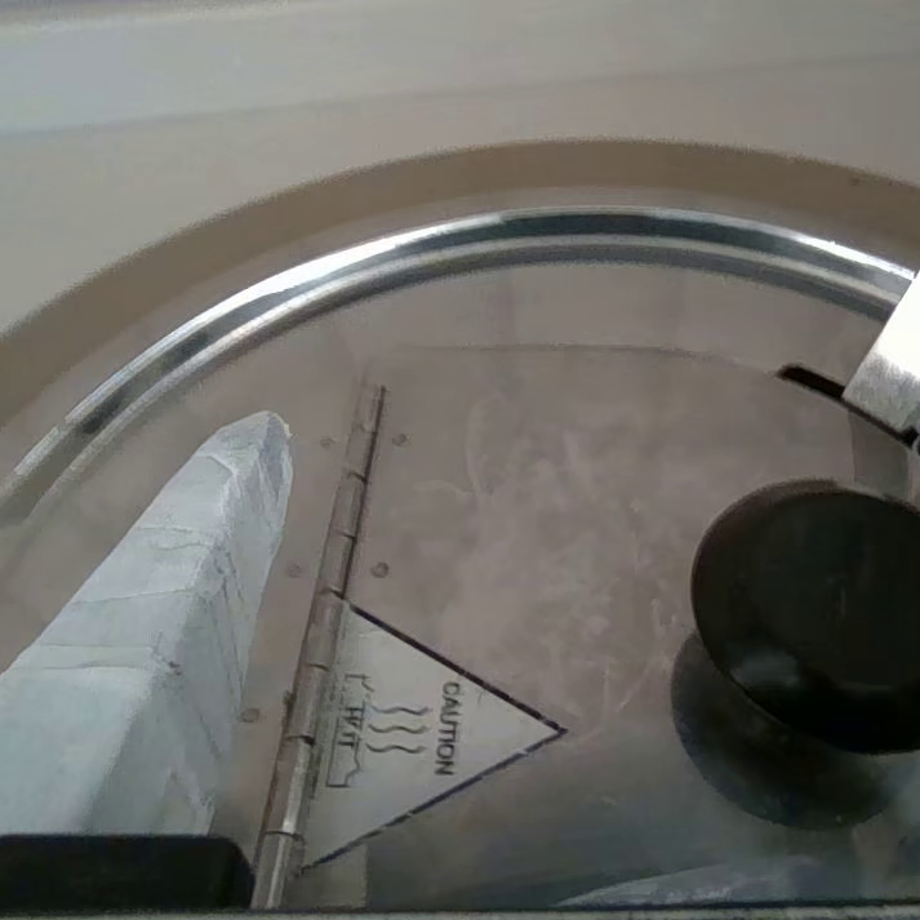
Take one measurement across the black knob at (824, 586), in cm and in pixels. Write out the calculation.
True span ≈ 4.1 cm
Edge pixels: (779, 483), (897, 753)
Span in pixels = sqrt((897 - 779)^2 + (753 - 483)^2) = 295 px
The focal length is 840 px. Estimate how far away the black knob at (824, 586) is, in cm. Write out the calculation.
Depth = focal length * true span / span in pixels = 840 * 4.1 / 295 = 11.7 cm
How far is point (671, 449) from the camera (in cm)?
16.2
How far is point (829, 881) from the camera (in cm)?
11.5
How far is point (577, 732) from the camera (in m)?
0.127
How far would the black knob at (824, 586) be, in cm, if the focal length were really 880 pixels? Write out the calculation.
Depth = focal length * true span / span in pixels = 880 * 4.1 / 295 = 12.2 cm
